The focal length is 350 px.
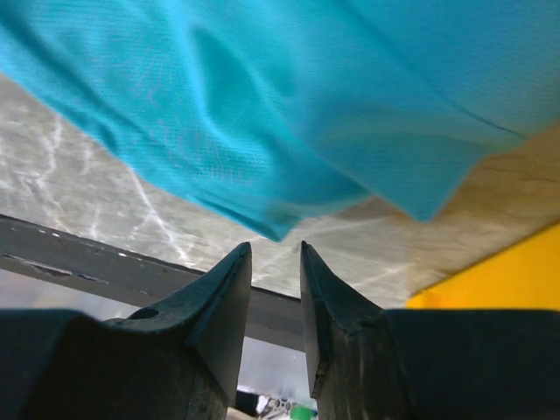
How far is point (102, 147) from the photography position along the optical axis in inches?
6.19

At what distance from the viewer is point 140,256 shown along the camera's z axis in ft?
0.832

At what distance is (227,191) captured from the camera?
5.33 inches

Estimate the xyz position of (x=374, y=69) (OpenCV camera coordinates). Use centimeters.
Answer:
(2.1, -3.4, 8.3)

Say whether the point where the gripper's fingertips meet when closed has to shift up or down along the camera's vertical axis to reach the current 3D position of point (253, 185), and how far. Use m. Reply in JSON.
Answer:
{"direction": "up", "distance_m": 0.027}

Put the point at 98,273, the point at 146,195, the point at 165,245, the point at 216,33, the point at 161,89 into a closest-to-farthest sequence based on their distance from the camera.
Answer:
1. the point at 216,33
2. the point at 161,89
3. the point at 146,195
4. the point at 165,245
5. the point at 98,273

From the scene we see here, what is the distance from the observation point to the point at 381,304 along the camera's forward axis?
223 millimetres

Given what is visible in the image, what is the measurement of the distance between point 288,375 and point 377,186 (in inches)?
16.43

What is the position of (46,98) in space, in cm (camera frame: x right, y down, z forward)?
(-8.8, -4.0, 12.4)

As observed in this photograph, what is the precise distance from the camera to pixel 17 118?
155 mm

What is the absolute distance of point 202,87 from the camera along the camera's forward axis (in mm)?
106

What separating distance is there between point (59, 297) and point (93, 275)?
5.67 inches

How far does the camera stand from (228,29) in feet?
0.295

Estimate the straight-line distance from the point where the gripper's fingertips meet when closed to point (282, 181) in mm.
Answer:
37

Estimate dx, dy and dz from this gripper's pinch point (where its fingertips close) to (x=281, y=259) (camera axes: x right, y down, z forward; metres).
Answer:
(0.002, 0.012, 0.056)

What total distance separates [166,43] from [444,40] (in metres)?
0.077

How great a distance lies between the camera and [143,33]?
0.335 feet

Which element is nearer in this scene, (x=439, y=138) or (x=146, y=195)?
(x=439, y=138)

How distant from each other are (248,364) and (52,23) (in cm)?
43.8

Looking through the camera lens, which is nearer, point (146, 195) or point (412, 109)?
point (412, 109)

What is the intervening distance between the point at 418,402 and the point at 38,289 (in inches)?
18.41

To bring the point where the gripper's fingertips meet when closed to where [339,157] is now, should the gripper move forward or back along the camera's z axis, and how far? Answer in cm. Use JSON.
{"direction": "back", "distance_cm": 4.6}

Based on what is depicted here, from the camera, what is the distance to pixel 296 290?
237 millimetres

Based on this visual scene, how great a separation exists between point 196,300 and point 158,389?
3.1cm

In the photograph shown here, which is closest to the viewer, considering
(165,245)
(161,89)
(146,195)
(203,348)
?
(203,348)

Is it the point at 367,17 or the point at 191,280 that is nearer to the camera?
the point at 367,17

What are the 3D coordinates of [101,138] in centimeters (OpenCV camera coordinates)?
(-7.5, -2.8, 13.9)
